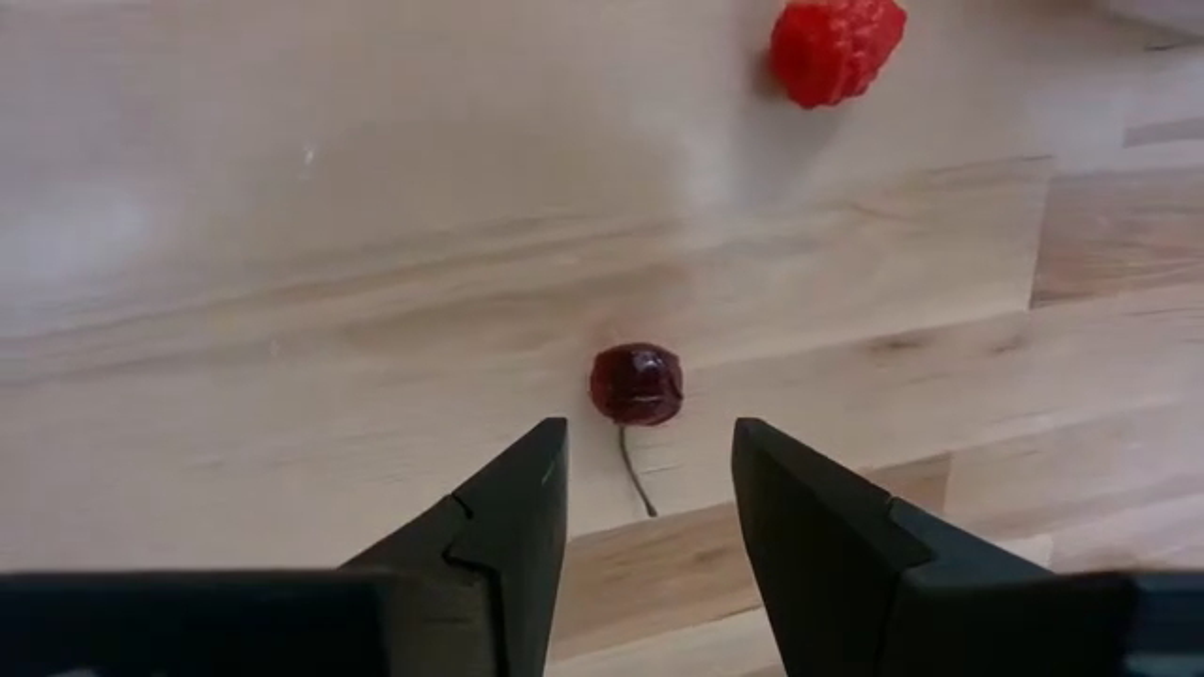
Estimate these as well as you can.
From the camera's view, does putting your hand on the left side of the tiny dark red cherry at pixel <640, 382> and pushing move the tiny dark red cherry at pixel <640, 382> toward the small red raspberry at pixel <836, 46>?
yes
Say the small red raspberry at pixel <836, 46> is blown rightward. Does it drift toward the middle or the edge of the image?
the edge
